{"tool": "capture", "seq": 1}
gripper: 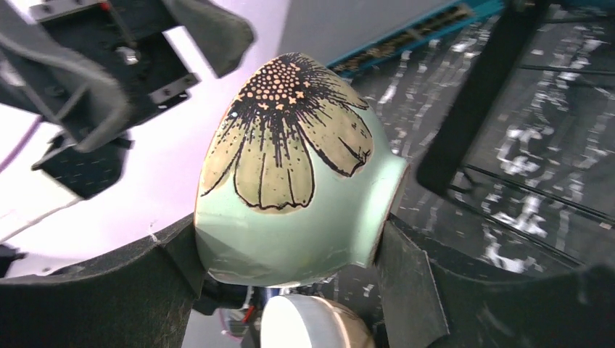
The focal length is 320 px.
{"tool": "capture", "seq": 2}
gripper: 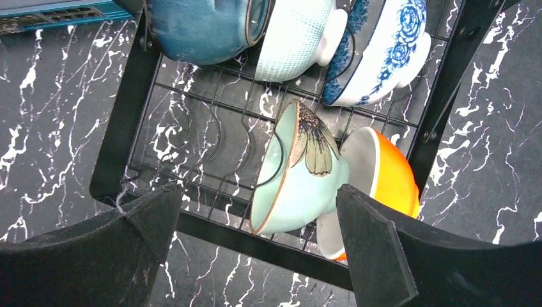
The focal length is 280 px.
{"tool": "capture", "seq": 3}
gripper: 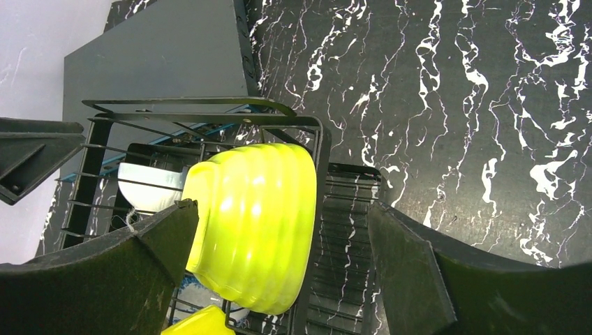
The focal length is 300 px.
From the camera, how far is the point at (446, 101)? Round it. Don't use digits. Fifteen inches.
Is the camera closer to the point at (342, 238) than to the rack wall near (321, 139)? Nope.
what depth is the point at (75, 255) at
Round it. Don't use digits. Three inches.
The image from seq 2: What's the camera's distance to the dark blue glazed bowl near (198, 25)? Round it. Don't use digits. Eight inches.
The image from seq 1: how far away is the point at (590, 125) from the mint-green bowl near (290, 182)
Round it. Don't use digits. Ten inches.
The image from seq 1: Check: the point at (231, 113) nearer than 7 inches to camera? Yep.
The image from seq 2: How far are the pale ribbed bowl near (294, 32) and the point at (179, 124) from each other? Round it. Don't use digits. Seven inches.
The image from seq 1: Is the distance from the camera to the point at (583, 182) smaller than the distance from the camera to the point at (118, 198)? Yep.
